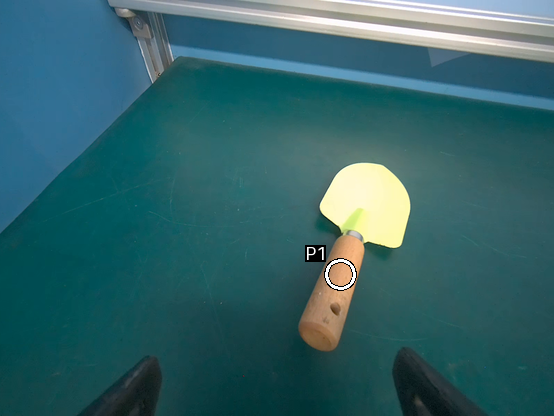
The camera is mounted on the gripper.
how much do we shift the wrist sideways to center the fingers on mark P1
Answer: 1.8 in right.
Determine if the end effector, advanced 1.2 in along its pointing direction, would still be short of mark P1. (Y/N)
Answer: Y.
